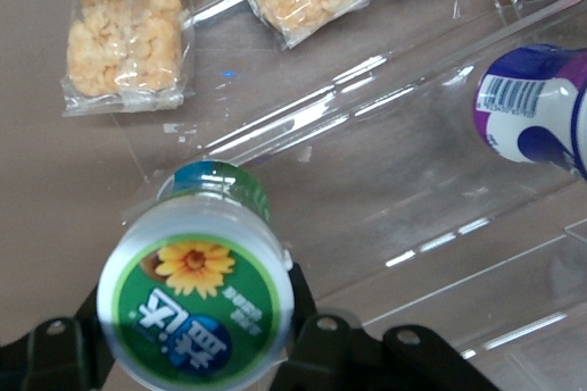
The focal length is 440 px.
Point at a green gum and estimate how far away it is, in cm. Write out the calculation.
Location: (197, 300)
Endpoints: (131, 226), (281, 353)
Apparent span = √((281 - 131)² + (353 - 226)²) = 197 px
Actual span ≈ 5.4 cm
Depth = focal length × actual span / apparent span = 440 × 5.4 / 197 = 12.1 cm
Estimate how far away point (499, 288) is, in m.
0.297
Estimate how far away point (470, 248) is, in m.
0.294
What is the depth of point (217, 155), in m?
0.289
